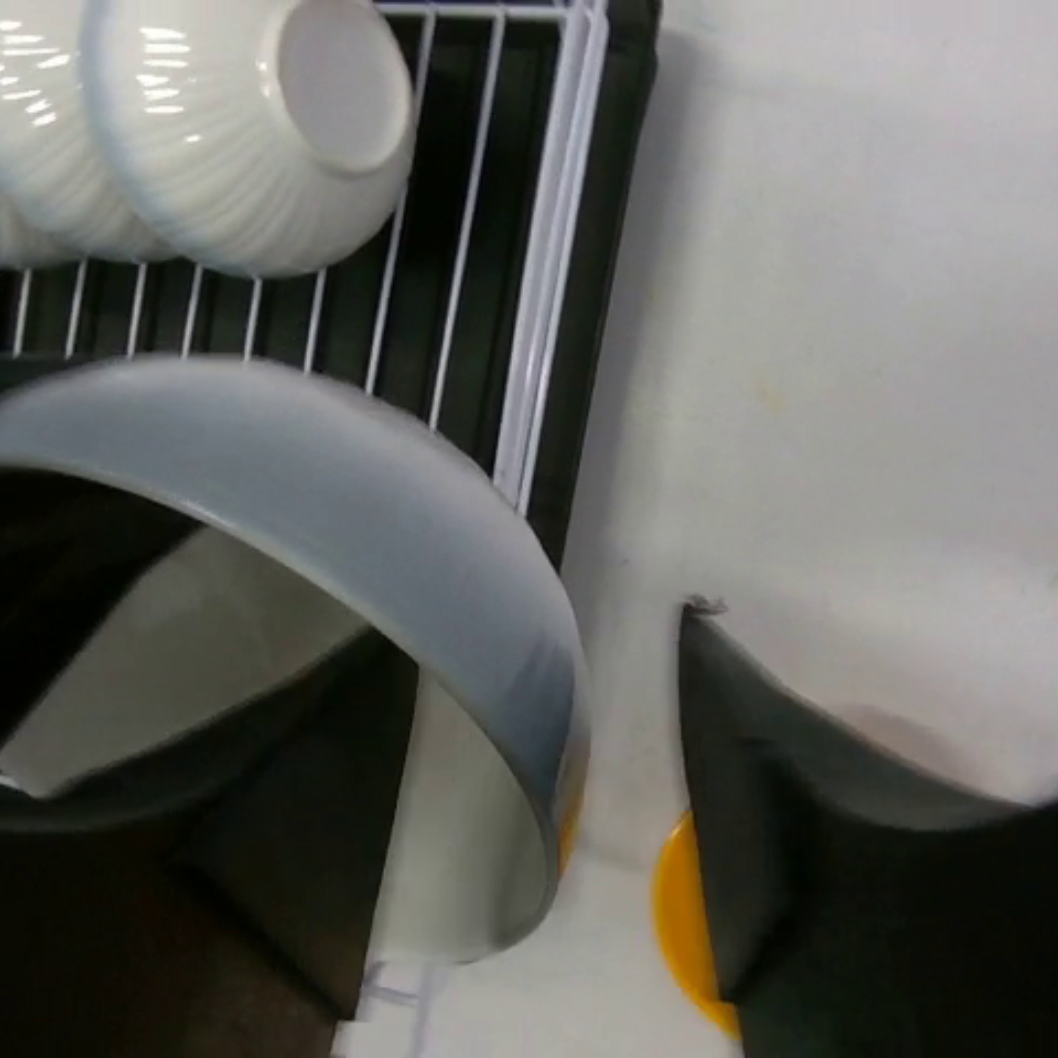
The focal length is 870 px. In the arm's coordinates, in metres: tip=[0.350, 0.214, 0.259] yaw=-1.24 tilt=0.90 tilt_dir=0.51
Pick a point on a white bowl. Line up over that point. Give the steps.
White bowl: at (252, 120)
Where the gripper would land: (543, 632)
Gap right in the picture: about -0.120 m
Gap up in the picture: about 0.146 m
Picture right, in the arm's axes = (cos(yaw), sin(yaw)) = (cos(-1.24), sin(-1.24)) = (0.325, -0.946)
Picture up, in the arm's axes = (-sin(yaw), cos(yaw)) = (0.946, 0.325)
Move = gap right * picture right + gap up * picture up = -0.120 * (0.325, -0.946) + 0.146 * (0.946, 0.325) = (0.099, 0.161) m
Goal = tip + move = (0.350, 0.214) + (0.099, 0.161) = (0.449, 0.375) m
Length of the move = sqrt(0.099^2 + 0.161^2) = 0.189 m
Lined up before the move (within 0.02 m)? 0.189 >= 0.02, so no
